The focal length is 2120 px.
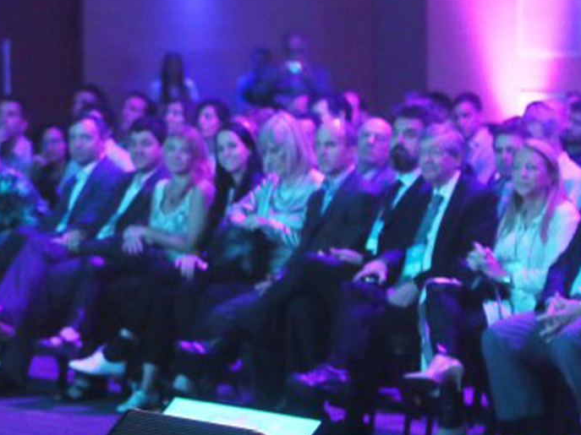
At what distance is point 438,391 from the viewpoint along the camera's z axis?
7209mm

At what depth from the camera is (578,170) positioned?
28.0ft

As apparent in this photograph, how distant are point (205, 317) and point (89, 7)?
7448 mm

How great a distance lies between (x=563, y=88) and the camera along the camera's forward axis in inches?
630

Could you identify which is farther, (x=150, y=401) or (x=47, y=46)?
(x=47, y=46)

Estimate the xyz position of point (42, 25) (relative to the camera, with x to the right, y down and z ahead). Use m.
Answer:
(-1.79, -1.39, 15.24)

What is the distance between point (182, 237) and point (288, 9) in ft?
24.4

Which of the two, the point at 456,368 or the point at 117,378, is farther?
the point at 117,378

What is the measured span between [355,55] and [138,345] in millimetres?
7739

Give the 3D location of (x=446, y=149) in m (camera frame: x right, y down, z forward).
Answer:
(0.54, -0.24, 7.46)

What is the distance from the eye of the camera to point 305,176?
8.11 m

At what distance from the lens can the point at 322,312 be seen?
756cm

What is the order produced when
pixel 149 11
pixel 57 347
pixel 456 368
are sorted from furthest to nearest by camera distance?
pixel 149 11
pixel 57 347
pixel 456 368

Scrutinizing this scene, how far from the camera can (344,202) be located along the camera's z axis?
7.67 m

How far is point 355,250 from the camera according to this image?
298 inches

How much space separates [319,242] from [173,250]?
874 mm

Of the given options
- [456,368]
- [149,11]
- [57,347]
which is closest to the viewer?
[456,368]

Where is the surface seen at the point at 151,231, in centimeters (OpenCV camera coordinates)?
(-55, 6, 841)

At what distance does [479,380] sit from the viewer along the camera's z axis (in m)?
7.19

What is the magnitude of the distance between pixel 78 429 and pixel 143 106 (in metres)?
3.95

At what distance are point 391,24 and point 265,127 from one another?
7541mm

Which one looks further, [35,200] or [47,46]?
[47,46]

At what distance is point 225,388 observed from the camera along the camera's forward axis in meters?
8.59
